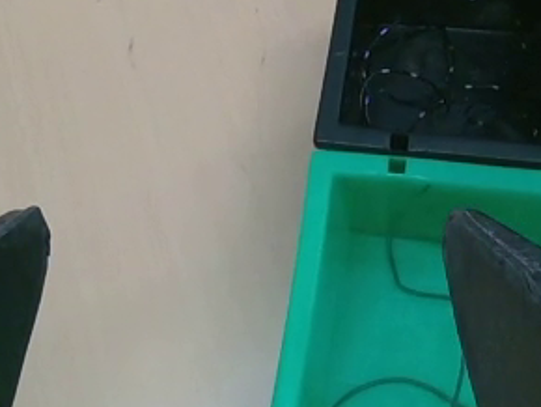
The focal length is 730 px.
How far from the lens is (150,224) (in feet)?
1.247

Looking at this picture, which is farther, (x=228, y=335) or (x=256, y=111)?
(x=256, y=111)

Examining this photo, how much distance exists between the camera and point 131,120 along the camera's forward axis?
15.84 inches

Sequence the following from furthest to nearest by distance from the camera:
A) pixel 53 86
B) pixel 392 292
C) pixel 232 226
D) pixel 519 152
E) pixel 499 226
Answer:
1. pixel 53 86
2. pixel 232 226
3. pixel 392 292
4. pixel 519 152
5. pixel 499 226

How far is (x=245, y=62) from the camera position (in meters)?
0.403

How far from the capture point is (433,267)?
34.7 centimetres

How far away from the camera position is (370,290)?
0.348 meters

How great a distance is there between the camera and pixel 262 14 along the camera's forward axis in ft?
1.352

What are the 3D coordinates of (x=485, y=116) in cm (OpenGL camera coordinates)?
(10.8, 4.4, -36.5)

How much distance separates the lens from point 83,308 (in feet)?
1.217

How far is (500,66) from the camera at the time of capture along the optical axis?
1.222 feet

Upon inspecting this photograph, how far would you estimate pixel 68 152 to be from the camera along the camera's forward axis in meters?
0.402

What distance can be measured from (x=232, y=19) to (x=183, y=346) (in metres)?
0.184

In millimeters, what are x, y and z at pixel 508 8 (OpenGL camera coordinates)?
(122, 100, -367)

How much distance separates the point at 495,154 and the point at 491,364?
17.3 cm

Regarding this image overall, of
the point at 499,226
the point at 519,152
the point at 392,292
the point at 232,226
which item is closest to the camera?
the point at 499,226

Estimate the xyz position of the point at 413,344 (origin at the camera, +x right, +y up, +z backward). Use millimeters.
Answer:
(65, -63, -337)

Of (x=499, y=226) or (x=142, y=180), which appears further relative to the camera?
(x=142, y=180)

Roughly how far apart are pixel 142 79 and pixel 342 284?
0.535 ft

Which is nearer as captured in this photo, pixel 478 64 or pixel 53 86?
pixel 478 64

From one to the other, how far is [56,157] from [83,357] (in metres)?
0.111

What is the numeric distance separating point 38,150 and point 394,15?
20.9cm
